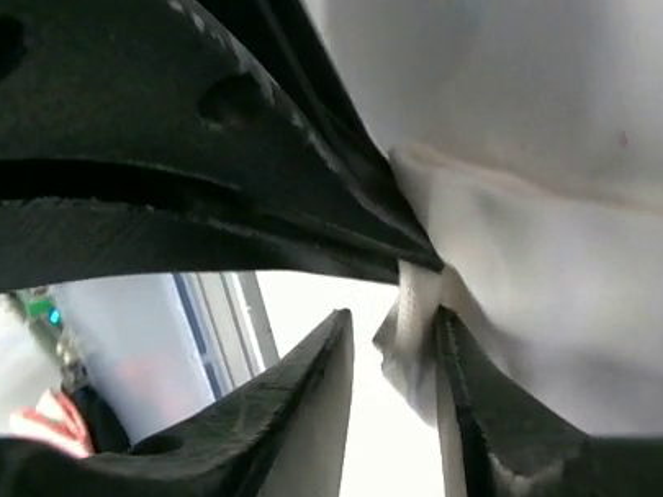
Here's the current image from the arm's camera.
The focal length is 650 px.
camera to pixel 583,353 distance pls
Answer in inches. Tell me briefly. Close to 5.0 inches.
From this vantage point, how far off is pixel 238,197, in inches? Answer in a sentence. Pixel 238,197 sits about 3.6 inches away.
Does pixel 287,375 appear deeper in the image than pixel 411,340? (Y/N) N
